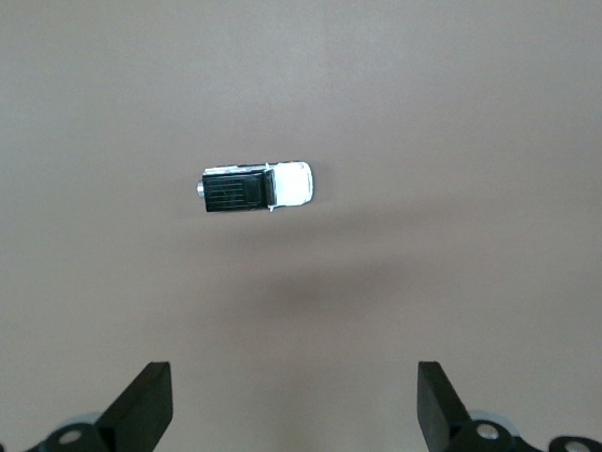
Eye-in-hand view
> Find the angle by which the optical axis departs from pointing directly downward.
14°
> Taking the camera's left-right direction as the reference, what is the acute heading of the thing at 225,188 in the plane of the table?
3°
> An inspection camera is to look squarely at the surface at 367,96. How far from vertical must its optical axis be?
0°
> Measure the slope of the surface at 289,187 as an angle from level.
13°
